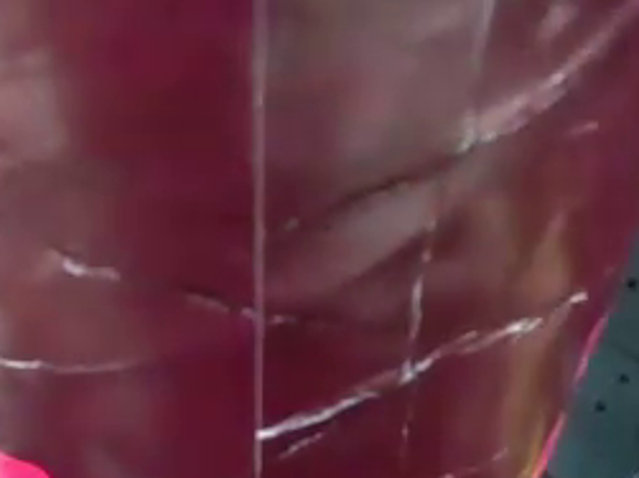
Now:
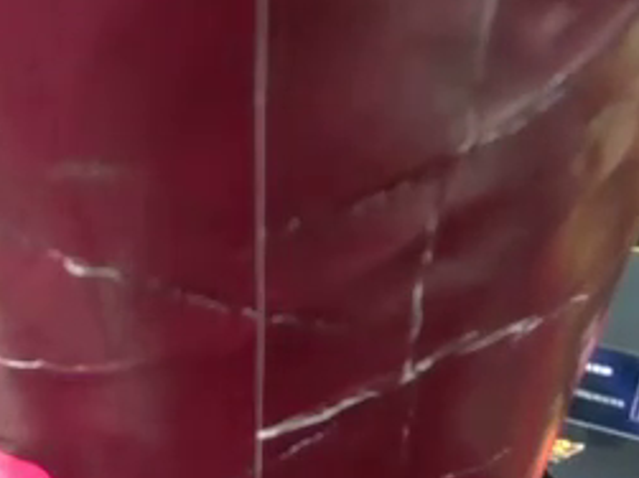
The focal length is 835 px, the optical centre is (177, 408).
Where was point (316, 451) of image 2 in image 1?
on the gripper
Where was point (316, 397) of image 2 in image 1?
on the gripper
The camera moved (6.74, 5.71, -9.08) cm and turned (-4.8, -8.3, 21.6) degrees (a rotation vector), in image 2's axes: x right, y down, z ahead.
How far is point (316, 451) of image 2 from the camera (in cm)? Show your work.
Match in image 1: it moves with the camera, so can't triangulate
Depth by eye ≈ 6.1 cm
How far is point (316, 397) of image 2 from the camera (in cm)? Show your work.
Match in image 1: it moves with the camera, so can't triangulate
Depth by eye ≈ 5.7 cm
